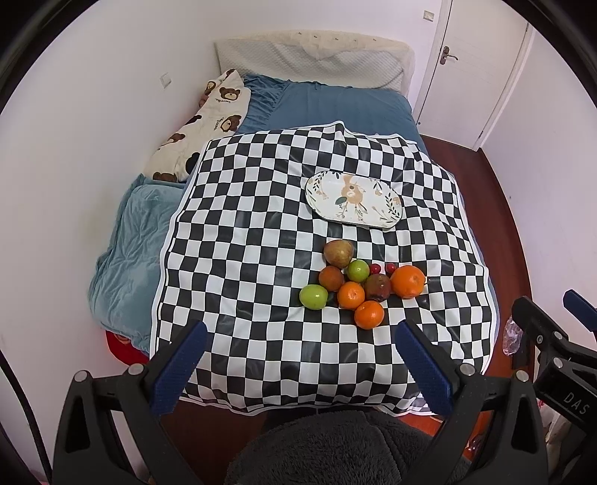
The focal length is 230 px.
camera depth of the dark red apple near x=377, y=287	47.7 centimeters
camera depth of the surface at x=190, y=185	59.4 centimeters
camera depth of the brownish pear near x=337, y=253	48.8 centimeters
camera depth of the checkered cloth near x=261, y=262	50.4 centimeters
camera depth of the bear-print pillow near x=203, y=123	111.9 centimeters
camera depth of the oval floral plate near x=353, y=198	60.3 centimeters
